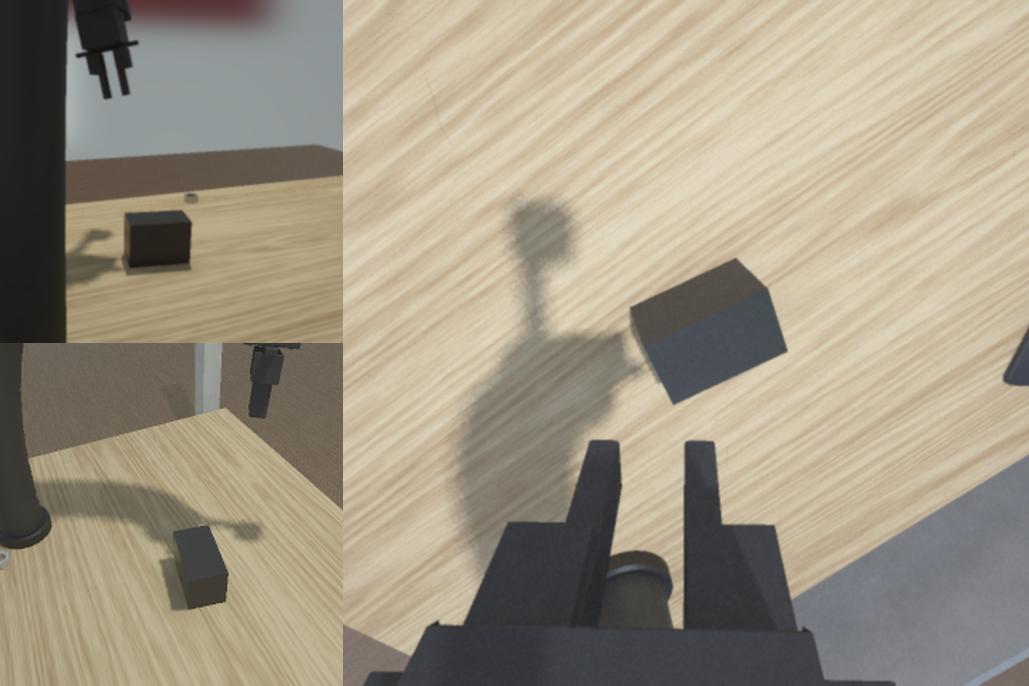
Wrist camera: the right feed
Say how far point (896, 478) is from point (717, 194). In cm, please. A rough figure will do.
It's about 37 cm.

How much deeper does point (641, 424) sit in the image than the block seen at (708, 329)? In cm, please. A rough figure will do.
Roughly 10 cm.

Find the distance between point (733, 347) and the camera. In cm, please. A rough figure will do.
34 cm or so.

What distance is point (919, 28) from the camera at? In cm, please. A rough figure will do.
33 cm, roughly.

